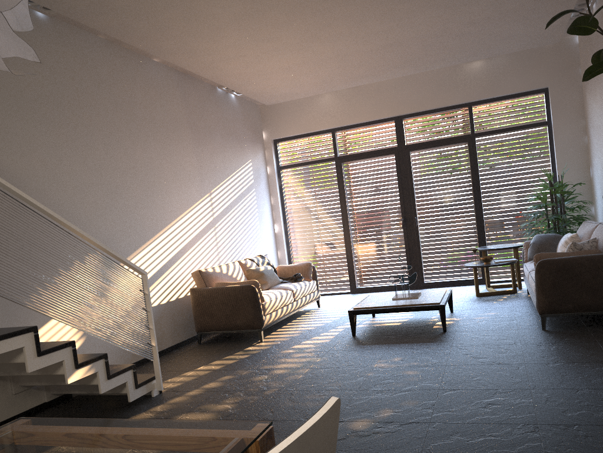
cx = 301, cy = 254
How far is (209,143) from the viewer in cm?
757

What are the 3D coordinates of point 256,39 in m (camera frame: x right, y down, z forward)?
(-0.50, -2.42, 5.84)

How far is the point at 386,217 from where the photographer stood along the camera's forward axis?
8.98m

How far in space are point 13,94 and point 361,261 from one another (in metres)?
6.09

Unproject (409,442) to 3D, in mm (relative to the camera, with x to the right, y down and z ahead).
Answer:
(608, 1050, 2935)

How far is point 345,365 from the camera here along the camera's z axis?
467cm

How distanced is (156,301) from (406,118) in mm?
5160

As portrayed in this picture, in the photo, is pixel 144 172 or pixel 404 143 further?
pixel 404 143

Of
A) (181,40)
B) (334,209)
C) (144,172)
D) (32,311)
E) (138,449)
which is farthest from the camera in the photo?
(334,209)

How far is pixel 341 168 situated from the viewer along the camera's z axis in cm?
908

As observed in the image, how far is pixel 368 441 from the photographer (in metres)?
3.01

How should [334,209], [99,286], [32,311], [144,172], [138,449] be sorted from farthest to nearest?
[334,209] > [144,172] > [32,311] > [99,286] > [138,449]

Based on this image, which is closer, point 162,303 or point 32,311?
point 32,311

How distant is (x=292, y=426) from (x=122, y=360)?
271 centimetres

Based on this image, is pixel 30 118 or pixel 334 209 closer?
pixel 30 118

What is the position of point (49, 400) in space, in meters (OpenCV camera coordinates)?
(-2.16, 1.25, 4.48)

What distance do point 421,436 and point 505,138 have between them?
21.3 feet

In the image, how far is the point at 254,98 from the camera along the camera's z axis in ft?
27.6

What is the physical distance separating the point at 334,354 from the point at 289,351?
0.59 meters

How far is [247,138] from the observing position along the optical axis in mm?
8786

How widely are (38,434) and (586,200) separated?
8.05 m

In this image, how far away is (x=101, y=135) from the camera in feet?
17.8

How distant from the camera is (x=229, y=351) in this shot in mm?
5793
